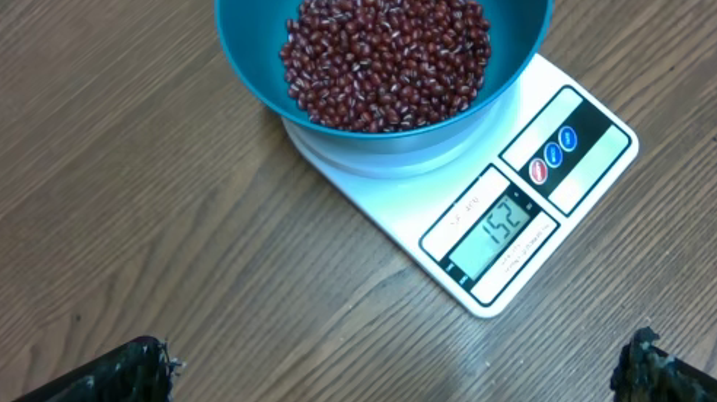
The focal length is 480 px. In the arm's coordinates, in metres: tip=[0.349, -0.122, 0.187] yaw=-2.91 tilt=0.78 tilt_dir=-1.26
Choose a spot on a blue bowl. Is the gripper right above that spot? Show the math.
Blue bowl: at (523, 0)
Going straight down, the gripper lands at: (421, 357)
Offset right in the picture ≈ 0.059 m
Offset up in the picture ≈ 0.185 m
Picture right, in the arm's axes = (cos(yaw), sin(yaw)) = (cos(-2.91), sin(-2.91)) = (-0.973, -0.230)
Picture up, in the arm's axes = (-sin(yaw), cos(yaw)) = (0.230, -0.973)
Move = offset right · picture right + offset up · picture up = 0.059 · (-0.973, -0.230) + 0.185 · (0.230, -0.973) = (-0.015, -0.194) m
Target = tip + move = (0.349, -0.122) + (-0.015, -0.194) = (0.334, -0.316) m
Length of the move = √((-0.015)² + (-0.194)²) = 0.195 m
Lined up (within 0.02 m)? 0.195 ≥ 0.02, so no
